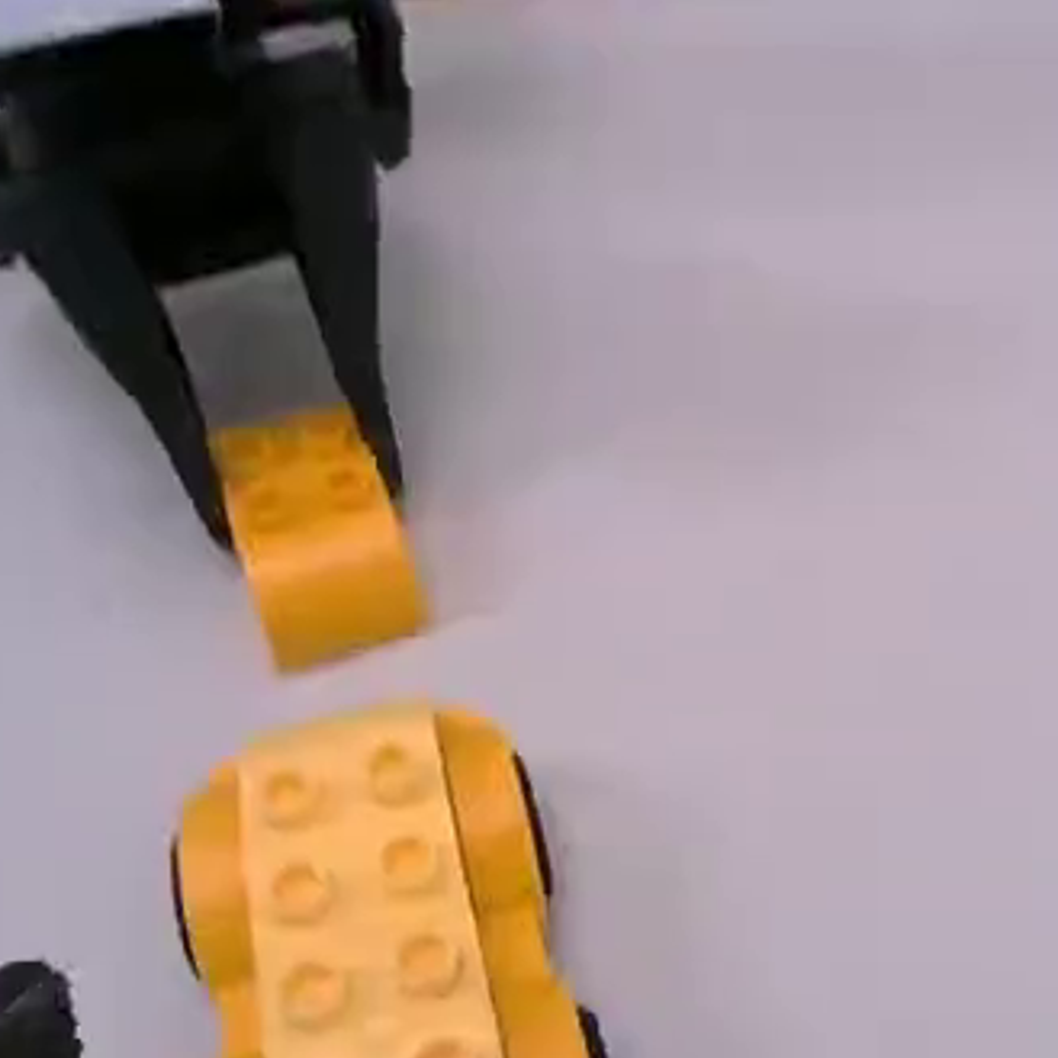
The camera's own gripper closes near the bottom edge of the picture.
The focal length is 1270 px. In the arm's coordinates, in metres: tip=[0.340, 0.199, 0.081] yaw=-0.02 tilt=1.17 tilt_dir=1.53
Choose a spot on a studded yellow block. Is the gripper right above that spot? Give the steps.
Studded yellow block: at (326, 557)
Where the gripper would land: below the image
Gap right in the image ≈ -0.067 m
Gap up in the image ≈ 0.131 m
Image right, in the arm's axes = (cos(yaw), sin(yaw)) = (cos(-0.02), sin(-0.02)) = (1.000, -0.020)
Image up, in the arm's axes = (-sin(yaw), cos(yaw)) = (0.020, 1.000)
Move = gap right × image right + gap up × image up = -0.067 × (1.000, -0.020) + 0.131 × (0.020, 1.000) = (-0.064, 0.132) m
Target = tip + move = (0.340, 0.199) + (-0.064, 0.132) = (0.276, 0.331) m
Distance to move = √((-0.064)² + 0.132²) = 0.147 m
Lined up (within 0.02 m)? 0.147 ≥ 0.02, so no
